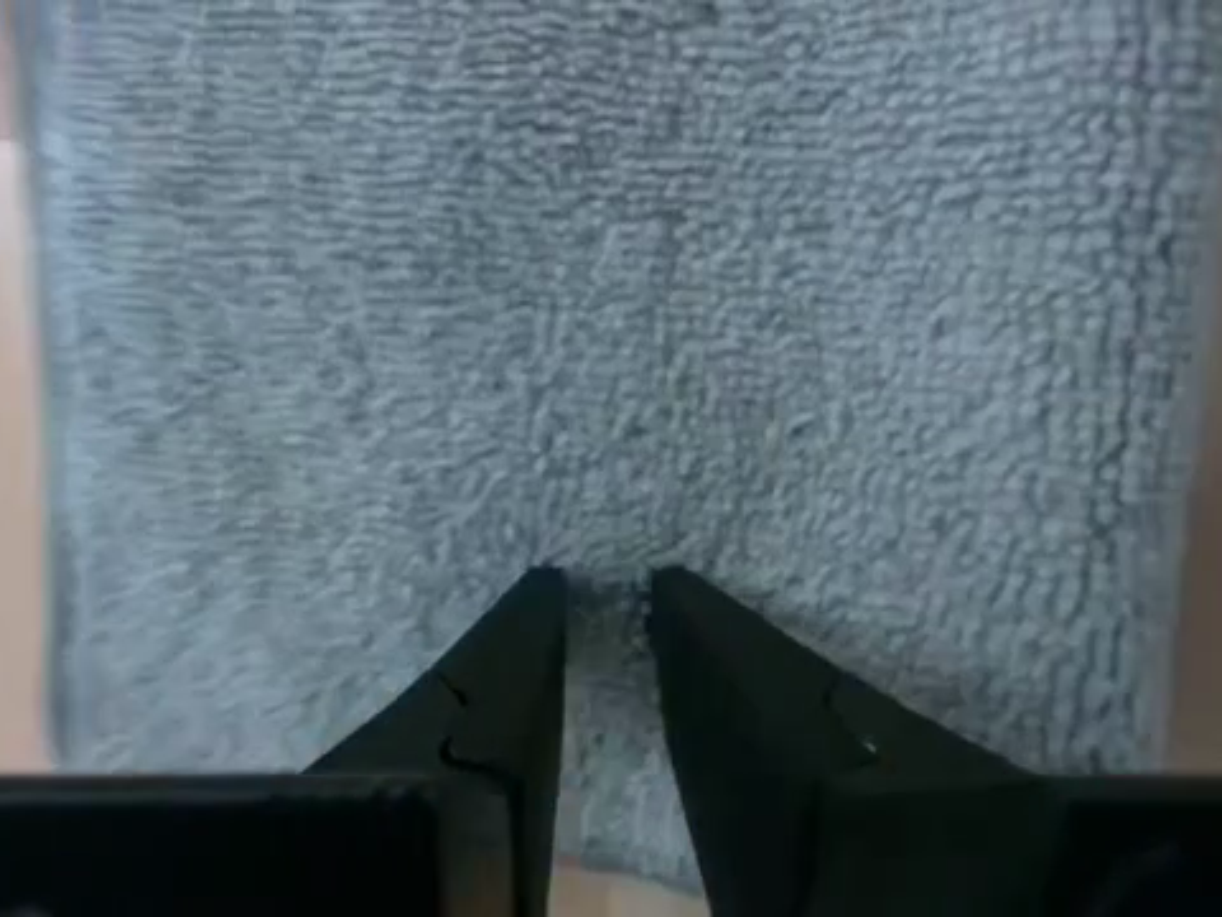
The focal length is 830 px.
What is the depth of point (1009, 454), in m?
0.097
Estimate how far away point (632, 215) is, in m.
0.102
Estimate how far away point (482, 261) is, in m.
0.107
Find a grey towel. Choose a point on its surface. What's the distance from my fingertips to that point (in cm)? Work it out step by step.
Where the fingertips would meet: at (622, 610), depth ≈ 11.0 cm
Grey towel: at (604, 289), depth ≈ 10.4 cm
Forward = object depth - fingertip depth = 10.4 - 11.0 = -0.6 cm
Right of the fingertips ≈ -0.3 cm
Down from the fingertips ≈ -4.1 cm
Straight-line distance = √(forward² + right² + down²) = √((-0.6)² + (-0.3)² + (-4.1)²) = 4.2 cm
